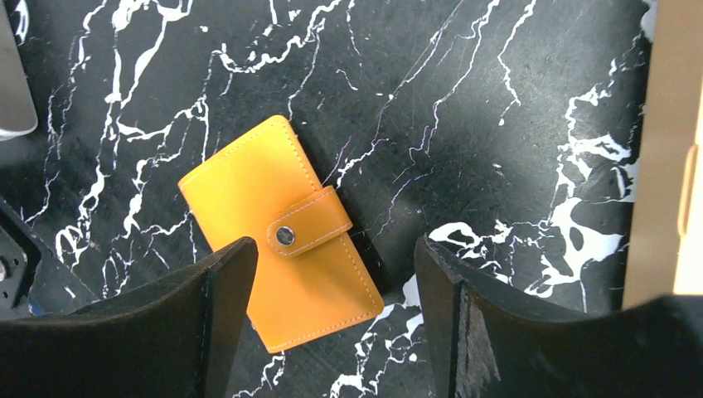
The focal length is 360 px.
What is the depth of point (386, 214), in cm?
17.1
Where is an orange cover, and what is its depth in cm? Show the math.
Pixel: (257, 196)
Edge pixels: (231, 143), (333, 331)
Size in the image = sqrt((333 - 231)**2 + (331 - 143)**2) = 214 px
Actual size ~ 10.4 cm
Depth = focal length * actual size / size in the image = 360 * 10.4 / 214 = 17.5 cm
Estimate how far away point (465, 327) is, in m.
0.085
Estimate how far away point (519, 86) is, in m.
0.141
